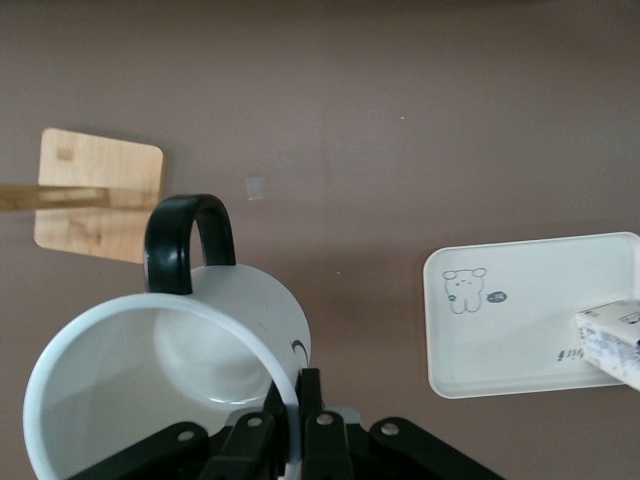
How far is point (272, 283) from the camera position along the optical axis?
0.182 metres

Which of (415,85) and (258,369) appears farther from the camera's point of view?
(415,85)

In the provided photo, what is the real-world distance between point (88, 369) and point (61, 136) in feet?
1.563

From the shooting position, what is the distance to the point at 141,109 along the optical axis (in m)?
0.508

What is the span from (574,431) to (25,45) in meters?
0.924

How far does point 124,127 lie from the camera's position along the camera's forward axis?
0.511 m

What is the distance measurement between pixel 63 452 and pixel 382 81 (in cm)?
49.5

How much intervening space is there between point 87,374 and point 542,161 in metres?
0.555

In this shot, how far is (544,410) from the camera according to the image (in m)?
0.558

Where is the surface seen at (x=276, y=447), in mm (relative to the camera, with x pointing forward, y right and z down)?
(122, -15, 64)

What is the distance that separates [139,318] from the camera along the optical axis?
0.177 meters

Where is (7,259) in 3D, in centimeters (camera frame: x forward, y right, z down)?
(53.4, -43.9, 2.1)

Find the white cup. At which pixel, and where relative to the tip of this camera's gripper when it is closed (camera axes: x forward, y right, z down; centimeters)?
[171, 380], offset (3.5, -6.8, 0.8)

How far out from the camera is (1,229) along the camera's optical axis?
529 mm

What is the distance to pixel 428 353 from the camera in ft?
1.786

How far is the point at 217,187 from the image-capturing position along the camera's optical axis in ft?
1.709

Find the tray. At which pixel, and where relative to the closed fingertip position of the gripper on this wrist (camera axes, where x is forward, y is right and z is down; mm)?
(520, 341), offset (380, 289, 75)

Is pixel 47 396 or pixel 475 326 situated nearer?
pixel 47 396

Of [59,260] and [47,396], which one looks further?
[59,260]
